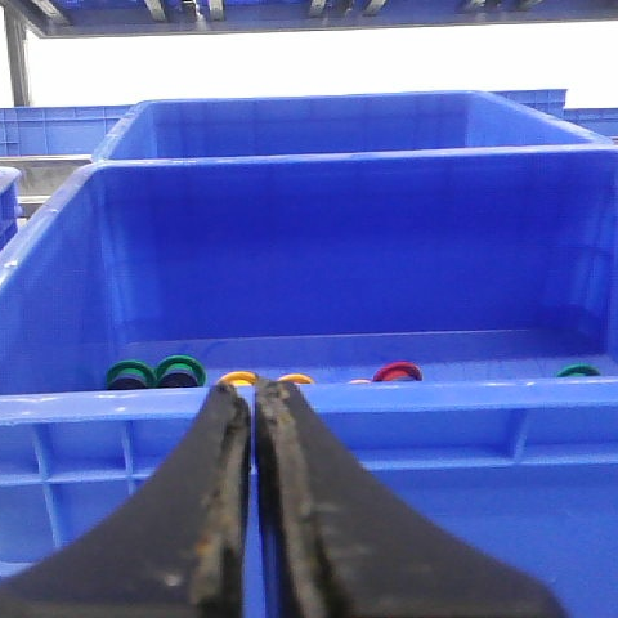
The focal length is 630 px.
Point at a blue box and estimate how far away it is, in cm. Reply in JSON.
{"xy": [407, 121], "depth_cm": 78.0}
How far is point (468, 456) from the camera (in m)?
0.22
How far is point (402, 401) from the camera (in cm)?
20.9
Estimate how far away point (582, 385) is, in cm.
21.3
